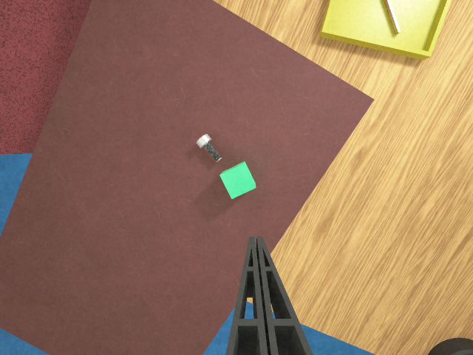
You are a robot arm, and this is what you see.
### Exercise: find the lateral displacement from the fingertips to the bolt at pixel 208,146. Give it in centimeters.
5.0 centimeters to the left

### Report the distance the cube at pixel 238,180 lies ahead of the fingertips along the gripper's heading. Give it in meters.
~0.132 meters

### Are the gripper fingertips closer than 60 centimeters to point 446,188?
Yes

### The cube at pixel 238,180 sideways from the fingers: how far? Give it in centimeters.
1.0 centimeters to the left

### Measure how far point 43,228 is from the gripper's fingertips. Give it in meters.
~0.367 meters

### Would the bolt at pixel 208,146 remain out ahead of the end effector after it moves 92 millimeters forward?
Yes

